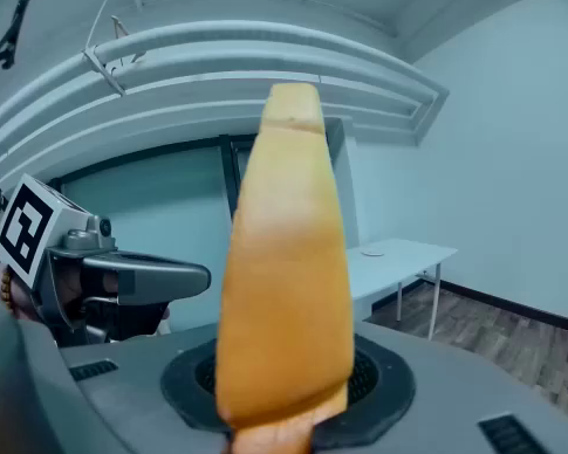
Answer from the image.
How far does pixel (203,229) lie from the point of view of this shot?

Approximately 1355 millimetres.

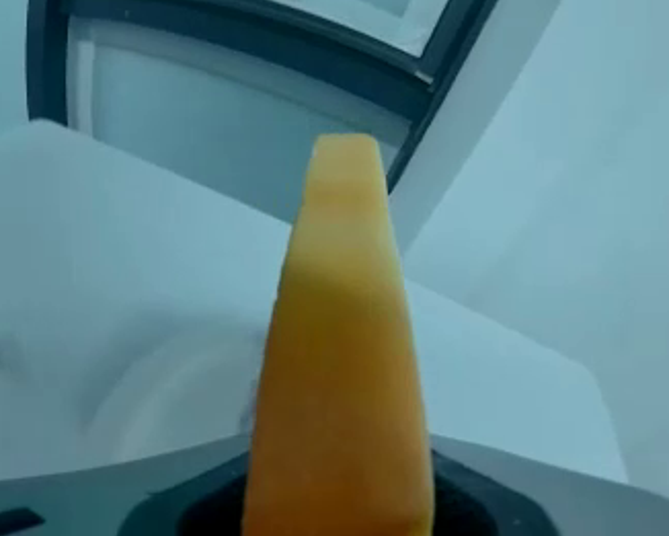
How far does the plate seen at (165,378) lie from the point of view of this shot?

Approximately 155 millimetres.

